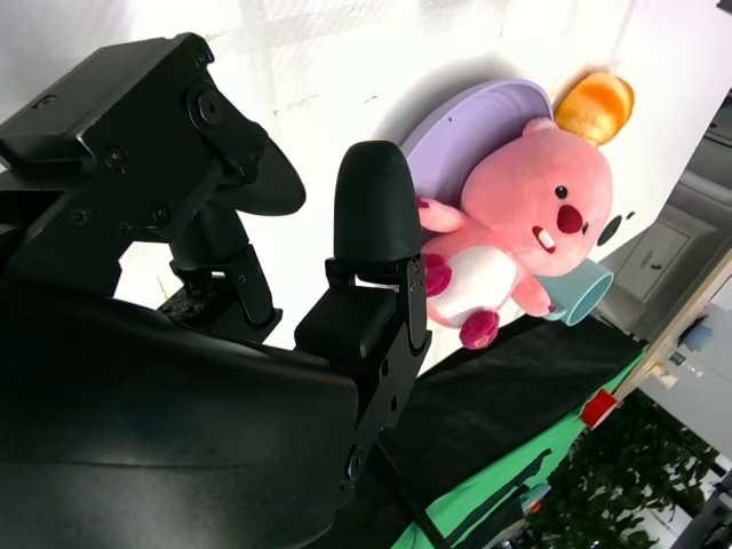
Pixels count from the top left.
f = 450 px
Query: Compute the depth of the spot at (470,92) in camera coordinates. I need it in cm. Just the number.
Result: 29.6
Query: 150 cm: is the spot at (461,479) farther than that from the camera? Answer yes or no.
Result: No
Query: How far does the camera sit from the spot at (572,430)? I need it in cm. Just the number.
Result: 109.1
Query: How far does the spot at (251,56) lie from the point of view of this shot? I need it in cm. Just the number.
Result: 22.5
